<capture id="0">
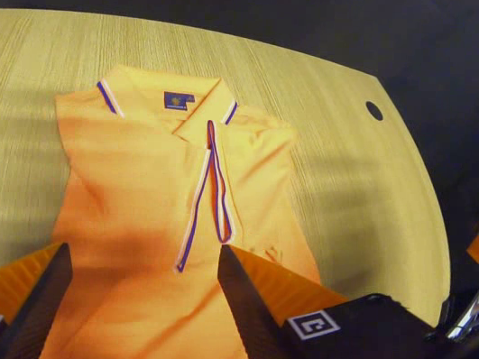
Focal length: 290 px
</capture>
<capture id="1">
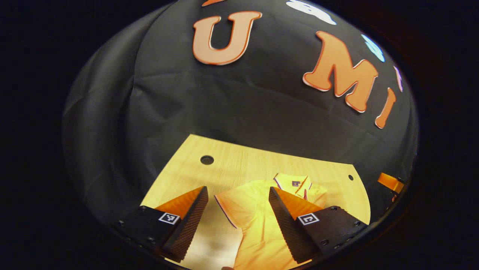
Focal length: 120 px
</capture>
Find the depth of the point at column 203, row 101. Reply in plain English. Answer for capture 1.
The depth is 49.2 centimetres.
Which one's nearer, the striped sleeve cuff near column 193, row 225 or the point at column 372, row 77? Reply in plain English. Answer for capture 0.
The striped sleeve cuff near column 193, row 225 is the nearer one.
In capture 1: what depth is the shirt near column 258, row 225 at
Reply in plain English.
About 25.1 centimetres.
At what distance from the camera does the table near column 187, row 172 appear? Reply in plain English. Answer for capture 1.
It's about 37.5 centimetres away.
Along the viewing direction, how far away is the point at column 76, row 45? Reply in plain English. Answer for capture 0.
I'd estimate 31.0 centimetres.
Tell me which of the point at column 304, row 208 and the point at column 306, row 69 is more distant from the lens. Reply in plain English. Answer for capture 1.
The more distant is the point at column 306, row 69.
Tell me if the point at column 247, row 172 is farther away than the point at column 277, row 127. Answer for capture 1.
no
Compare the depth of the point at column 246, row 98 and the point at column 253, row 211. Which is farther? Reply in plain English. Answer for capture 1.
The point at column 246, row 98 is the more distant one.
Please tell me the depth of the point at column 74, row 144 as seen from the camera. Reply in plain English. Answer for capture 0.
About 25.0 centimetres.
